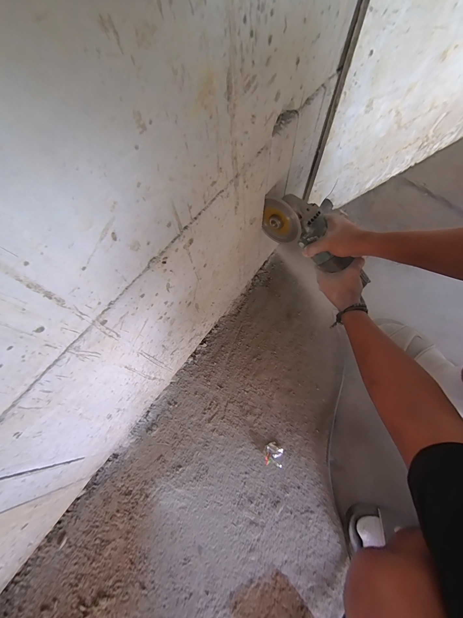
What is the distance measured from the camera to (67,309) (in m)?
0.220

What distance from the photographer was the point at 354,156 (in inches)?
23.43

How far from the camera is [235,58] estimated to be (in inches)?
8.74

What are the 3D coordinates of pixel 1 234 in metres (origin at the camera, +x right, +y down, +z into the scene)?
(-0.138, -0.045, 0.149)

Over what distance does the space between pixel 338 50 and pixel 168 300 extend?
0.454 meters

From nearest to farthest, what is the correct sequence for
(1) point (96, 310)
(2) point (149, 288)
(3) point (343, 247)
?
1. (1) point (96, 310)
2. (2) point (149, 288)
3. (3) point (343, 247)

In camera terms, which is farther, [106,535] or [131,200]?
[106,535]

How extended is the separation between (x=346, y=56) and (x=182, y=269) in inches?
16.79

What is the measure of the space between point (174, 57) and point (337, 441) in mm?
629

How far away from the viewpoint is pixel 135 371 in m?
0.398

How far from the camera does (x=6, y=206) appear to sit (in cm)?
14.3

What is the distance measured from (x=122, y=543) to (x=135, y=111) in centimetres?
66.6

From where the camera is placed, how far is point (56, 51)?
126 mm

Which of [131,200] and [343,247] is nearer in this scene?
[131,200]

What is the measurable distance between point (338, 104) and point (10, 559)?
94.9 cm

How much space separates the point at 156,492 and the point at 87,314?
0.448 meters

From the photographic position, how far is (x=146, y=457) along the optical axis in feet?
1.744

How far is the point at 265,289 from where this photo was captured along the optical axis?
66.6 centimetres

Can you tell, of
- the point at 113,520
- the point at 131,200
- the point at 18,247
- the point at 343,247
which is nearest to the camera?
the point at 18,247

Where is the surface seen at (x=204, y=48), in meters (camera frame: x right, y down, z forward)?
(-0.020, -0.200, 0.191)

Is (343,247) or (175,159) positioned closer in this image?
(175,159)

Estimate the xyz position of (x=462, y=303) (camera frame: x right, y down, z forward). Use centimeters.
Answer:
(55.2, -1.3, 59.4)

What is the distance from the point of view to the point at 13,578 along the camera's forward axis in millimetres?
461
